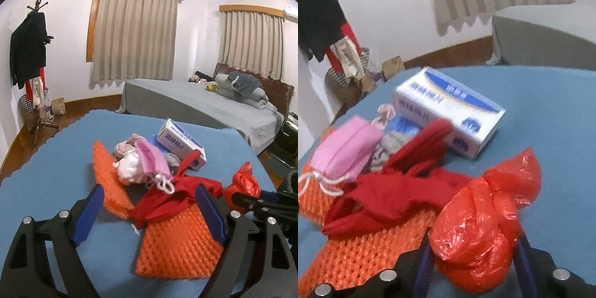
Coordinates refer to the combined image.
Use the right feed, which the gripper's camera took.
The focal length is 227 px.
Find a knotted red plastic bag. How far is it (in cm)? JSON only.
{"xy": [477, 237], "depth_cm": 9.4}
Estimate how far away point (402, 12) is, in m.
1.738
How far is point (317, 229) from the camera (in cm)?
20.6
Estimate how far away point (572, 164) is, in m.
0.186
